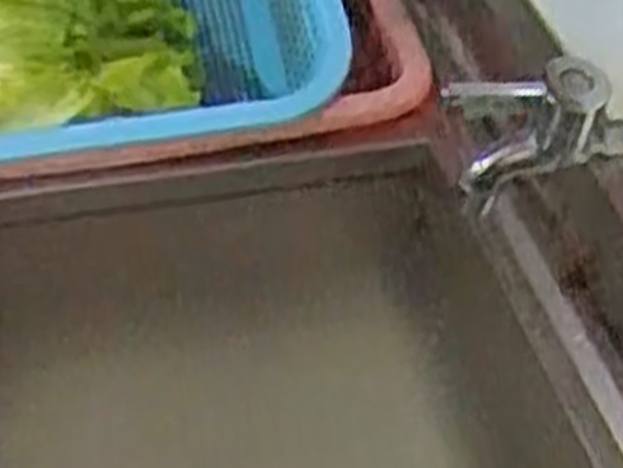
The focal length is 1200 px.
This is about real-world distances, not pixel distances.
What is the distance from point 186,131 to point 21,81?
0.104 meters

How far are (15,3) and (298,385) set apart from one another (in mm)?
332

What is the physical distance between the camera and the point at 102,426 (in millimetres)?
864

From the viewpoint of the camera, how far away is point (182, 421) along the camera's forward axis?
87.3 cm

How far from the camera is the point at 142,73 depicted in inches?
29.55

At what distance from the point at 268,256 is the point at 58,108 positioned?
0.588 ft

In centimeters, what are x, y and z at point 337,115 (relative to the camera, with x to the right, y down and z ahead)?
(1.7, -7.6, 77.8)

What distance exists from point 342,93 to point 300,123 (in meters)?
0.034

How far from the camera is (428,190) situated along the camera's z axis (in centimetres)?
81.2

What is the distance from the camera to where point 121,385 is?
85.4 centimetres

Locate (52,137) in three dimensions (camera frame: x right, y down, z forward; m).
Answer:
(-0.156, -0.058, 0.723)

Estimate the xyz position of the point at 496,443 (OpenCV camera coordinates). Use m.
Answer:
(0.131, 0.148, 0.860)

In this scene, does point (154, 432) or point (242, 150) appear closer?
point (242, 150)

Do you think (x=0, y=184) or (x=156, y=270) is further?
(x=156, y=270)

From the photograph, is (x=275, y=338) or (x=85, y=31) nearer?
(x=85, y=31)

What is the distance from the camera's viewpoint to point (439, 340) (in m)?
0.850

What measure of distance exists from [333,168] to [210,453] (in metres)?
0.236

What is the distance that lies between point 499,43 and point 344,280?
0.757 feet

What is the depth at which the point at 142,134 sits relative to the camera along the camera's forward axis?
2.439 ft

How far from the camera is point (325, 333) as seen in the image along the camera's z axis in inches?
33.48

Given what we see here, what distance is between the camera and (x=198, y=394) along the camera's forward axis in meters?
0.865
